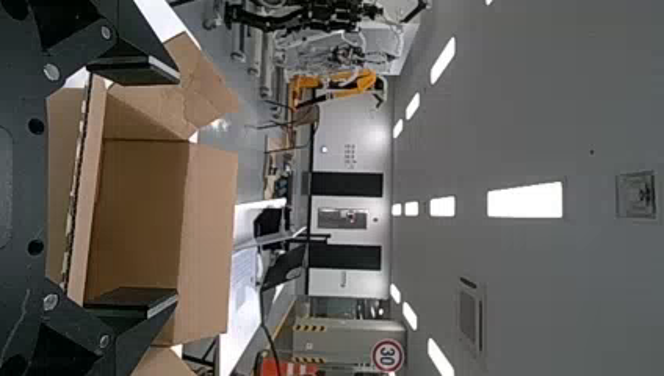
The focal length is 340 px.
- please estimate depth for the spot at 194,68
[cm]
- Somewhere near 36 cm.
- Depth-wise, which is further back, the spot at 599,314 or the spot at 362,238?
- It's the spot at 362,238.
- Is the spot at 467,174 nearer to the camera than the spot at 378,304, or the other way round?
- The spot at 467,174.
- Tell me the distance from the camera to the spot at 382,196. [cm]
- I'd estimate 856 cm.
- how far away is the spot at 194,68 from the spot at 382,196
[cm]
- That's roughly 833 cm.
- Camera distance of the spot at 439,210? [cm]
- Roughly 551 cm.
